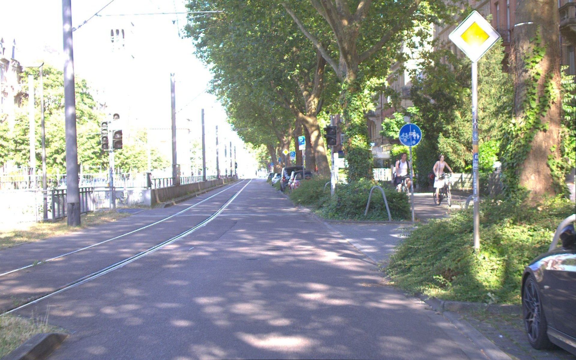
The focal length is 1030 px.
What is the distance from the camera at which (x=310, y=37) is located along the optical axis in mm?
44453

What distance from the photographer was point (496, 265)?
11.1 m

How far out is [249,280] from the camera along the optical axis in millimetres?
14973

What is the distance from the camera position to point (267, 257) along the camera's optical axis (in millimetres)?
18707

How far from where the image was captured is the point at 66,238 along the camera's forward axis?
81.2 feet

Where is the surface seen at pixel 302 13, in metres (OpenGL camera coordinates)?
(0.62, 6.11, -38.74)

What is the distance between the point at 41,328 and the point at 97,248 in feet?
38.2

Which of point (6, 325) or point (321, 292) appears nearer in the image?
point (6, 325)

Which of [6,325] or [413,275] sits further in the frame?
[413,275]

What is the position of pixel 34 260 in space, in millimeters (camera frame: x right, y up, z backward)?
(-4571, -1520, -18672)

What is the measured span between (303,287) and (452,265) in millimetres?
2495

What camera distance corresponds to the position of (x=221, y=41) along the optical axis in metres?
52.8

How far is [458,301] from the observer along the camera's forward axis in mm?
10798

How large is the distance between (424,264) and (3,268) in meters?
7.66

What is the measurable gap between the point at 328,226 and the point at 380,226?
3506 millimetres

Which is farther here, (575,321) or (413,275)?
(413,275)

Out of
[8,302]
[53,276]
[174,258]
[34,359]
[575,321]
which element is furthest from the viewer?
[174,258]

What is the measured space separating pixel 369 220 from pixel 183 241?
6499 mm

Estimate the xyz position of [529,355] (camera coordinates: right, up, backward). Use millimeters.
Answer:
(2041, -1493, -8601)

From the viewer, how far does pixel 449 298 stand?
11240 millimetres

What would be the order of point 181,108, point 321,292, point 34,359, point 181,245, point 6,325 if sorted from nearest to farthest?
point 34,359, point 6,325, point 321,292, point 181,245, point 181,108

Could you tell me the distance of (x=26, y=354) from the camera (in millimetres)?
8255

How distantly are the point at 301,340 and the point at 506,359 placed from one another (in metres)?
1.94
